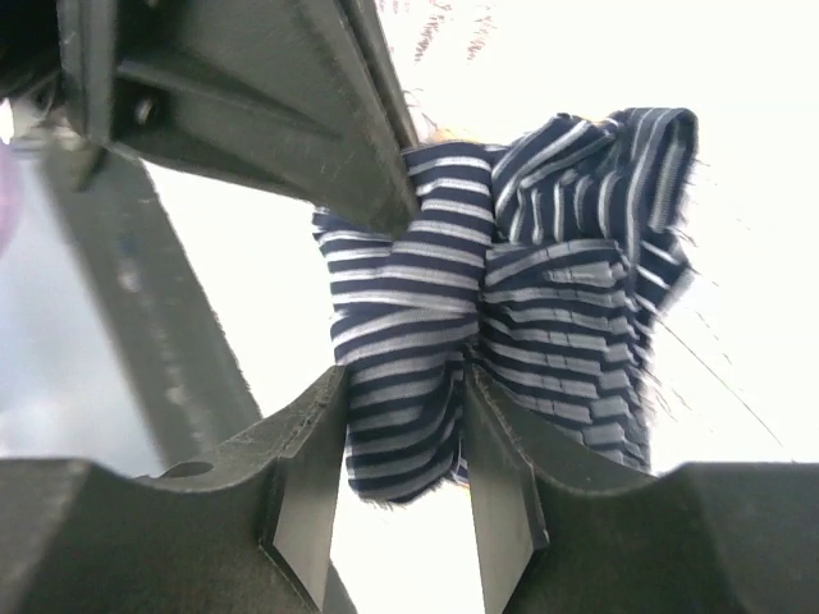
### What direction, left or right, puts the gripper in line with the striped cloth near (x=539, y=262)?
Right

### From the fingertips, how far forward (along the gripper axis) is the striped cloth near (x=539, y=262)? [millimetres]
~9 millimetres

